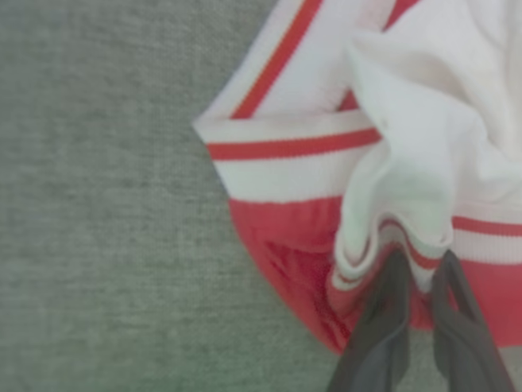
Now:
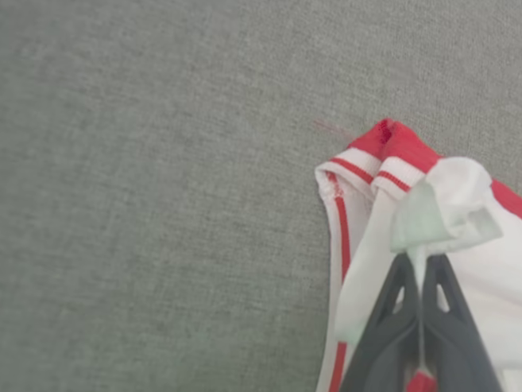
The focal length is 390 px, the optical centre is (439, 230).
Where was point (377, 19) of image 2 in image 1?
out of view
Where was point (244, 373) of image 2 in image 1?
out of view
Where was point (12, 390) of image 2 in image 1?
out of view
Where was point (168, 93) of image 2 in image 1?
out of view
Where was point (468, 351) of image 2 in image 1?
on the gripper
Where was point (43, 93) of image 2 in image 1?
out of view
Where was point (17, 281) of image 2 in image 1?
out of view
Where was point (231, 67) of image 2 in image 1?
out of view
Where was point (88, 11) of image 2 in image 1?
out of view
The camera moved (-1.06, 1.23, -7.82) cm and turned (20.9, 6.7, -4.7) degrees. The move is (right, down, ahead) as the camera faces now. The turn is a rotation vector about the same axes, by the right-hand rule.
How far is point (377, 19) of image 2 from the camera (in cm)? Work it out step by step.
Same point in image 1: out of view, so can't triangulate
Depth ≈ 20.3 cm
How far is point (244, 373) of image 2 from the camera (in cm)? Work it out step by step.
Same point in image 1: out of view, so can't triangulate
Depth ≈ 13.3 cm
